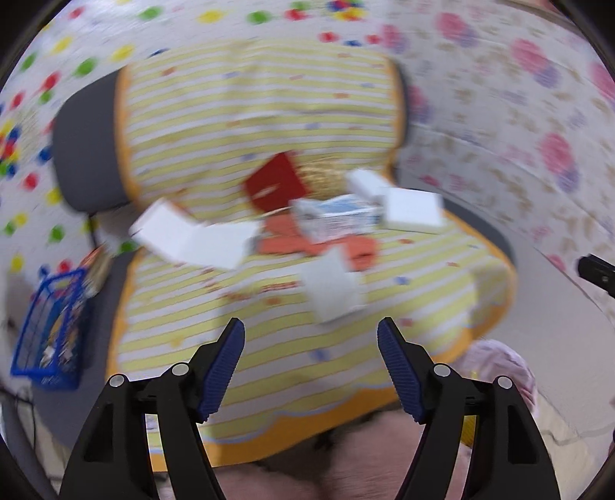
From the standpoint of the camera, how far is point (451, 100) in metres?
0.486

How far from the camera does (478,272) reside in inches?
11.11

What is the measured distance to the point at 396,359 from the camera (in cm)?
8.5

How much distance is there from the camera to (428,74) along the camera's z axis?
49.6 cm

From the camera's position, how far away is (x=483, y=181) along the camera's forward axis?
1.721ft

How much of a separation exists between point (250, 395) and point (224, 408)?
0.026 meters

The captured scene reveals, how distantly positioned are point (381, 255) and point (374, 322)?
0.365 feet

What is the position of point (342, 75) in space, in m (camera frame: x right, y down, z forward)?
(0.067, -0.384, 0.374)

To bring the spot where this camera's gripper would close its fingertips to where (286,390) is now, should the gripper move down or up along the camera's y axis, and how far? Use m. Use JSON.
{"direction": "down", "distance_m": 0.071}

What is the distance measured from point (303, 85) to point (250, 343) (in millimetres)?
434

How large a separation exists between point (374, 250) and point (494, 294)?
192 mm

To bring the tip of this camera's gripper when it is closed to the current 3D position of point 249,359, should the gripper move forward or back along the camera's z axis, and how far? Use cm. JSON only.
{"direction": "forward", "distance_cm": 6.1}

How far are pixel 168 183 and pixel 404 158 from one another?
741 mm

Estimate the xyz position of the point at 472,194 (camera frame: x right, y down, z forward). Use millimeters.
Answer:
(494, -205, 576)

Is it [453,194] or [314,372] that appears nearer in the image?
[314,372]

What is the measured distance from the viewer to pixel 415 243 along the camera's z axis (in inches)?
13.24

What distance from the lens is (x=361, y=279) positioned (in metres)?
0.268

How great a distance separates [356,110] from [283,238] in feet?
1.069

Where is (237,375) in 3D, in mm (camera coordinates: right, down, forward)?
(-62, 97, 181)

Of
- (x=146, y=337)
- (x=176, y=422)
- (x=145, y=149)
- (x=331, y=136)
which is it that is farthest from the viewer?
(x=331, y=136)

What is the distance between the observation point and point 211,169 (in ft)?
1.191

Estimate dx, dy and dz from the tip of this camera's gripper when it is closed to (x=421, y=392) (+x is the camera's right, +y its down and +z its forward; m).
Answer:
(0.037, 0.008, -0.068)

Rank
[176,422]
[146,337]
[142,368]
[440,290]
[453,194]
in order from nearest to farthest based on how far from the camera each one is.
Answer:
[176,422] < [142,368] < [146,337] < [440,290] < [453,194]

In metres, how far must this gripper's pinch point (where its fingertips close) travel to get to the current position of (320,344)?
0.089

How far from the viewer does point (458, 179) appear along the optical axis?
1.961 feet

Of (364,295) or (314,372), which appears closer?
(314,372)

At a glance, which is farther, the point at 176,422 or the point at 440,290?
the point at 440,290
